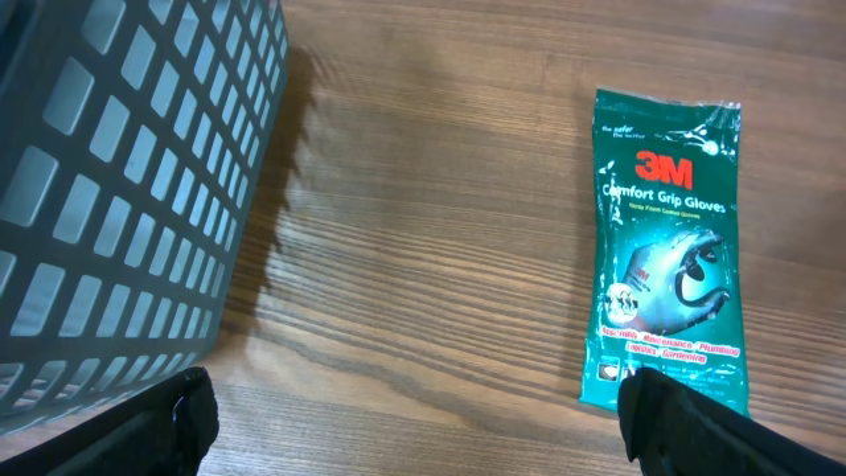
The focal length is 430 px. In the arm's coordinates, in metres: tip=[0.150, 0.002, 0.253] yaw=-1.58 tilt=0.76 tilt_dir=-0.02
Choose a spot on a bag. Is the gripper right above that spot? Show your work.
Bag: at (665, 325)
Where the gripper would land: (418, 378)
Offset right in the image: about 0.202 m
Offset up in the image: about 0.043 m
Image right, in the arm's axes = (cos(yaw), sin(yaw)) = (cos(-1.58), sin(-1.58)) = (-0.009, -1.000)
Image up, in the arm's axes = (-sin(yaw), cos(yaw)) = (1.000, -0.009)
Move = offset right * image right + offset up * image up = 0.202 * (-0.009, -1.000) + 0.043 * (1.000, -0.009) = (0.041, -0.202) m
Goal = tip + move = (0.150, 0.002) + (0.041, -0.202) = (0.191, -0.200) m
Distance to move = sqrt(0.041^2 + (-0.202)^2) = 0.206 m
Lined up (within 0.02 m)? 0.206 >= 0.02, so no
